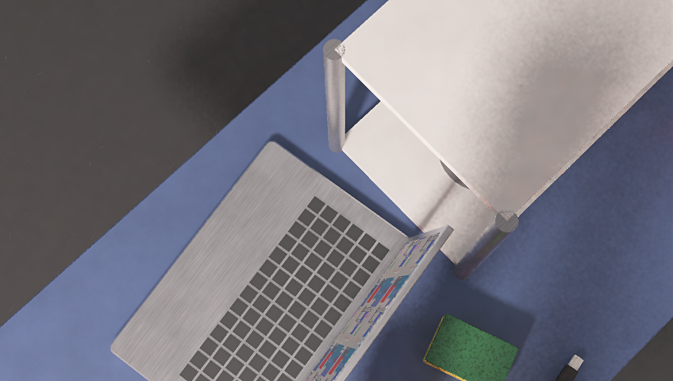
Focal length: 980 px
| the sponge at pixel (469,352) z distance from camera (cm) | 111.7 |
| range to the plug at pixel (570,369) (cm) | 113.8 |
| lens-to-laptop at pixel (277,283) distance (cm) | 116.4 |
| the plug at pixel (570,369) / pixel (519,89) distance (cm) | 40.9 |
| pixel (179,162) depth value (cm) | 186.2 |
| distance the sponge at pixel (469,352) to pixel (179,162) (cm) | 90.0 |
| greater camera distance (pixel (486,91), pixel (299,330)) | pixel (299,330) |
